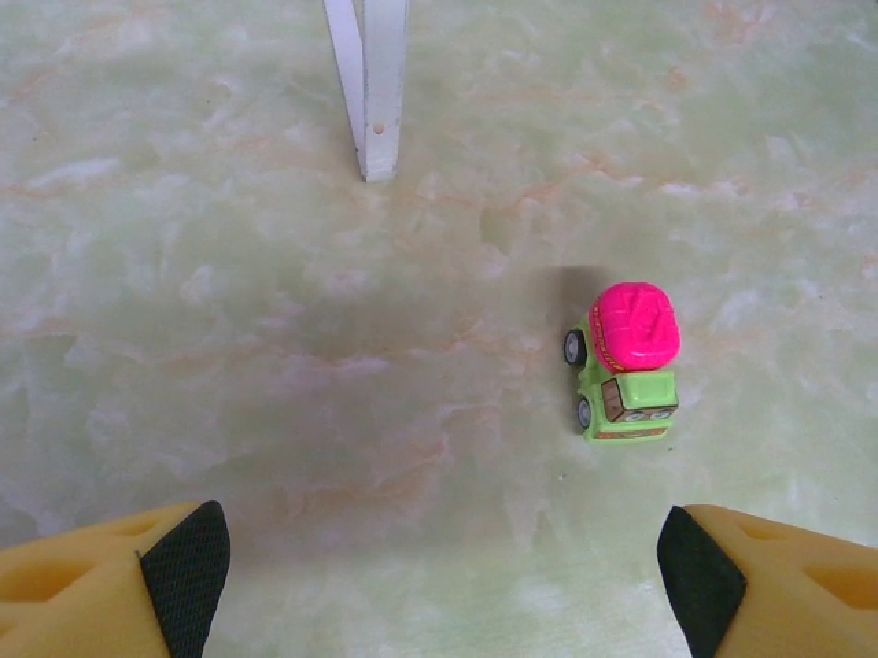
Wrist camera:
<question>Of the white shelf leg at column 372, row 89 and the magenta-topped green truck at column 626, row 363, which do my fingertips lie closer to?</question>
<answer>The magenta-topped green truck.</answer>
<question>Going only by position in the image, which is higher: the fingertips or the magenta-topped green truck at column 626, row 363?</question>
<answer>The magenta-topped green truck at column 626, row 363.</answer>
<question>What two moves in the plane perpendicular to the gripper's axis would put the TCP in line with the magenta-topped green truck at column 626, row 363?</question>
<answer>Right 5.7 cm, down 2.0 cm.</answer>
